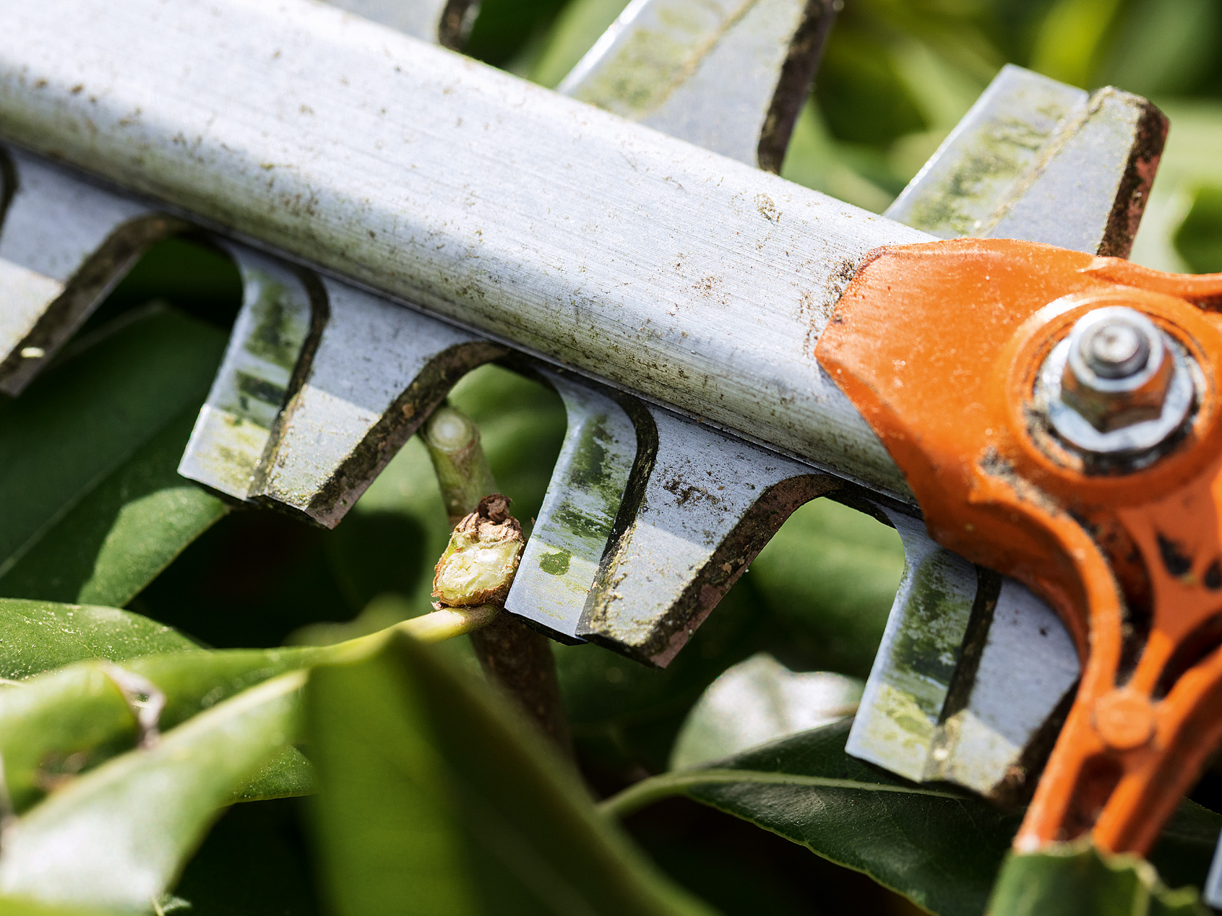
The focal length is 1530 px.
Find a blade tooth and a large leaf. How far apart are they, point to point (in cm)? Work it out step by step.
Blade tooth: at (960, 672), depth ~ 16.7 cm
Large leaf: at (111, 716), depth ~ 15.1 cm
Offset across the image ~ 8.8 cm
Depth offset = 16.7 - 15.1 = 1.6 cm
Straight-line distance = sqrt(offset across the image**2 + depth offset**2) = sqrt(8.8**2 + 1.6**2) = 8.9 cm
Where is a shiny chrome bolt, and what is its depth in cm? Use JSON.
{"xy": [1116, 383], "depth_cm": 15.2}
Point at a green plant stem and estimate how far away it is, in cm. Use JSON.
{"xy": [502, 633], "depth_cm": 18.4}
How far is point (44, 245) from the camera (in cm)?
19.8
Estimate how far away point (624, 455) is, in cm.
18.2
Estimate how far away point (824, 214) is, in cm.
17.6
